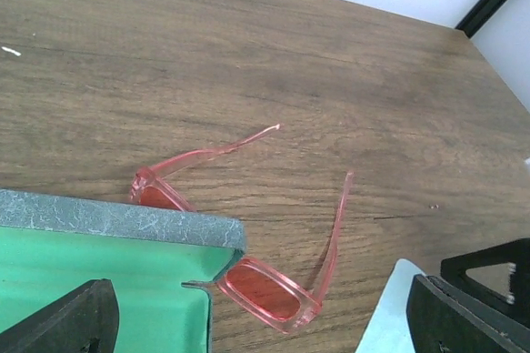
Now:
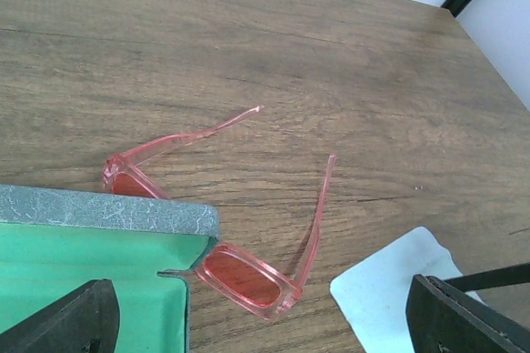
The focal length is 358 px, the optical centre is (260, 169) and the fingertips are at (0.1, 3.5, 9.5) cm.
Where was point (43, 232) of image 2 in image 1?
[78, 241]
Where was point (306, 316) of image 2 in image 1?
[323, 331]
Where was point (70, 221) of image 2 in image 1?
[108, 231]
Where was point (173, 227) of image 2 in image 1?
[203, 240]
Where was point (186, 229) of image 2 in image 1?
[215, 242]
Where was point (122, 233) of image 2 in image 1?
[154, 243]
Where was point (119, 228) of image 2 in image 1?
[153, 239]
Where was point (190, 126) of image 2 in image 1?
[212, 142]
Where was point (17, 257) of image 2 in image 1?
[53, 264]
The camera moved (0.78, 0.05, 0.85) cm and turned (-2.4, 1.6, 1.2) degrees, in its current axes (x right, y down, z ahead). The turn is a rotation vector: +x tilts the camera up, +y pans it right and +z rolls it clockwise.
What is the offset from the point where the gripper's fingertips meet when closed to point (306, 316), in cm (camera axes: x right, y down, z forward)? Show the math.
In image 1: (323, 331)
Lens distortion: small
Without the rotation = (323, 331) rotated by (2.4, -1.6, -1.2) degrees = (315, 311)
Parallax in x = 315 - 306 = 9 px, too small to triangulate
Depth by eye: about 24.6 cm
Right of the camera = (x - centre x) * depth / focal length = (306 - 260) * 24.6 / 358 = 3.2 cm
Down from the camera = (y - centre y) * depth / focal length = (316 - 169) * 24.6 / 358 = 10.1 cm
From the fingertips = (right, down, depth) - fingertips = (3.2, 10.1, 24.6) - (0.1, 3.5, 9.5) = (3.1, 6.6, 15.1) cm
Between the fingers? no
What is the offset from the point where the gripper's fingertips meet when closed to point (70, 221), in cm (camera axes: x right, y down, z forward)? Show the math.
In image 1: (108, 231)
Lens distortion: small
Without the rotation = (108, 231) rotated by (2.4, -1.6, -1.2) degrees = (98, 220)
Parallax in x = 98 - 70 = 28 px
Pixels from centre = 98 - 260 = -162 px
Depth = (focal length * move right - pixels from centre * move ahead) / parallax = (358 * 0.78 - (-162) * 0.85) / 28 = (279.24 - (-137.7)) / 28 = 416.94 / 28 = 14.9 cm
Right of the camera = (x - centre x) * depth / focal length = (70 - 260) * 14.9 / 358 = -7.9 cm
Down from the camera = (y - centre y) * depth / focal length = (221 - 169) * 14.9 / 358 = 2.2 cm
From the fingertips = (right, down, depth) - fingertips = (-7.9, 2.2, 14.9) - (0.1, 3.5, 9.5) = (-8.0, -1.3, 5.4) cm
Between the fingers? no
